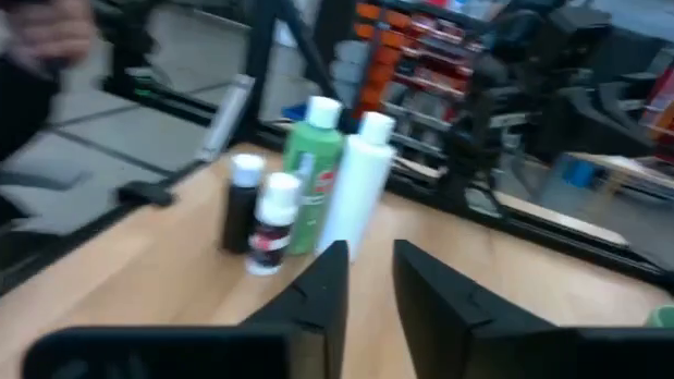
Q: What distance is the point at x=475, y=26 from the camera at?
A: 72.3 in.
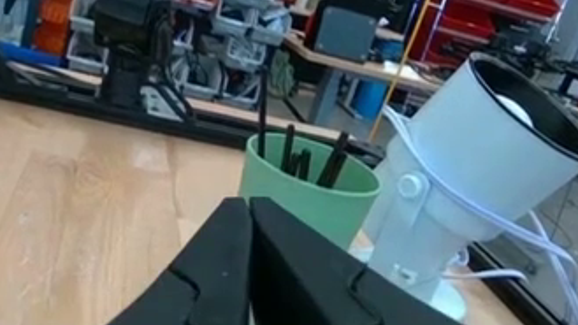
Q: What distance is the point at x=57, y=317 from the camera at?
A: 13.1 in.
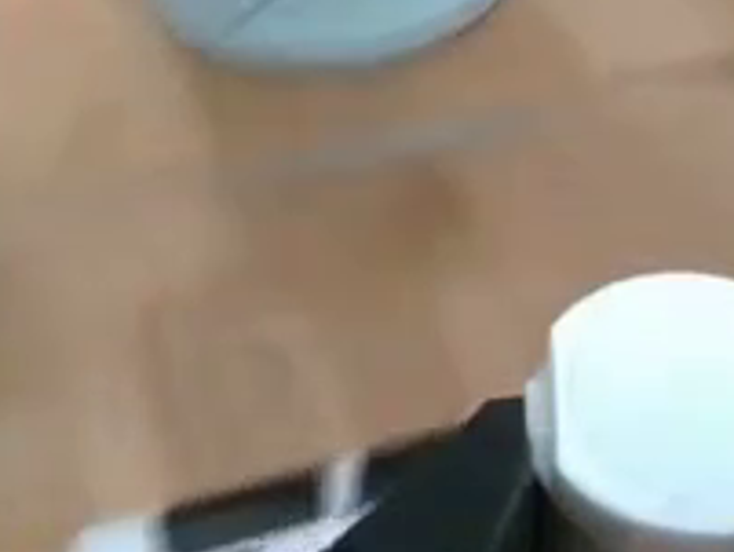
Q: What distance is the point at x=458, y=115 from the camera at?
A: 12.1 in.
